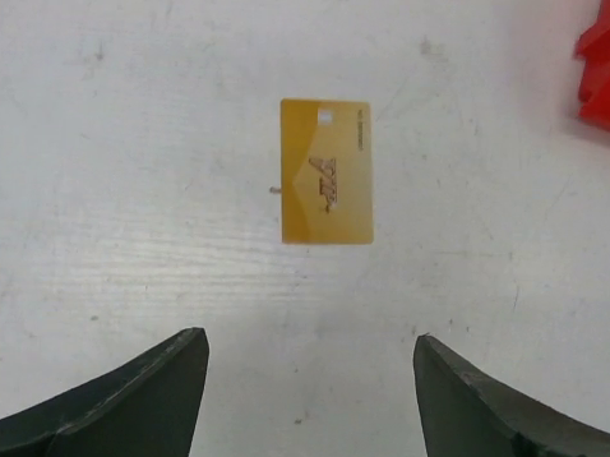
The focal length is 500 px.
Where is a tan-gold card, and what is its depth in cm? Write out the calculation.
Pixel: (326, 185)
Edge pixels: (327, 101), (327, 243)
Apparent size = 243 - 101 = 142 px
Actual size ≈ 8.4 cm
Depth = focal length × actual size / apparent size = 500 × 8.4 / 142 = 29.6 cm
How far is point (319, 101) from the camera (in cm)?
29.5
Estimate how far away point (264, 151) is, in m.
0.288
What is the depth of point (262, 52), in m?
0.291
